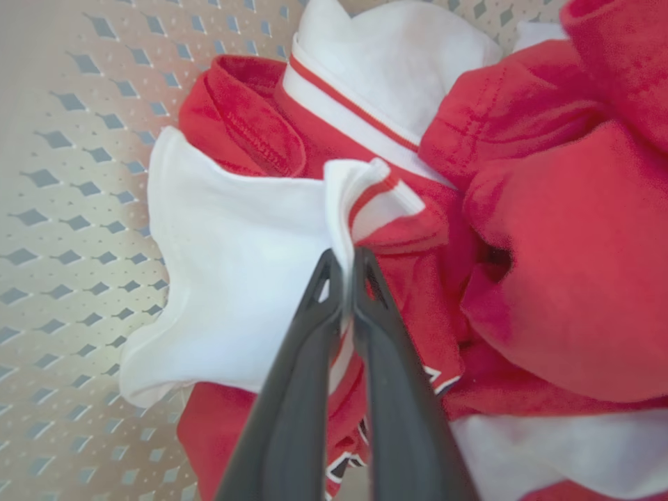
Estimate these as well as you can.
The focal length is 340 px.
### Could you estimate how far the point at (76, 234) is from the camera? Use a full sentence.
Seen from the camera, the point at (76, 234) lies at a depth of 11 centimetres.

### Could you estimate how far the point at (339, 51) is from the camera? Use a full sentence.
Seen from the camera, the point at (339, 51) lies at a depth of 12 centimetres.

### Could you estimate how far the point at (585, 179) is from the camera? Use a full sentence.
Seen from the camera, the point at (585, 179) lies at a depth of 7 centimetres.

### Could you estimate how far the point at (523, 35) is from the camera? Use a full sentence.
Seen from the camera, the point at (523, 35) lies at a depth of 13 centimetres.

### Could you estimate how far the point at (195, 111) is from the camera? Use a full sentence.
Seen from the camera, the point at (195, 111) lies at a depth of 13 centimetres.

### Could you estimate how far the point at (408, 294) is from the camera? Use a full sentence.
Seen from the camera, the point at (408, 294) lies at a depth of 12 centimetres.

